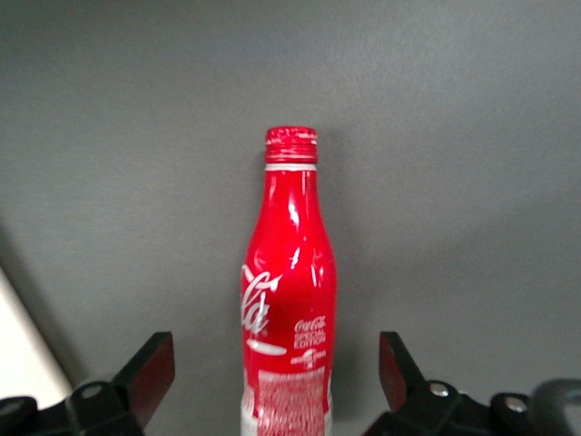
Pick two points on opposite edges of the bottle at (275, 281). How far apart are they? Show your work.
True size ≈ 4.7 cm
Opposite edges: (241, 281), (336, 281)
Size in the image = 336 - 241 = 95 px
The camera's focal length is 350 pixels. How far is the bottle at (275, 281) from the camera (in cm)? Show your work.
Distance from the camera = focal length * true size / size in the image = 350 * 4.7 / 95 = 17.3 cm
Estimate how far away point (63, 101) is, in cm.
21.0
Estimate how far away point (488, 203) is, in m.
0.211
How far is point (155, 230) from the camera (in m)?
0.214
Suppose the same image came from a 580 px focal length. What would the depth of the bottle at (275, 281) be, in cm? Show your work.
Distance from the camera = focal length * true size / size in the image = 580 * 4.7 / 95 = 28.7 cm
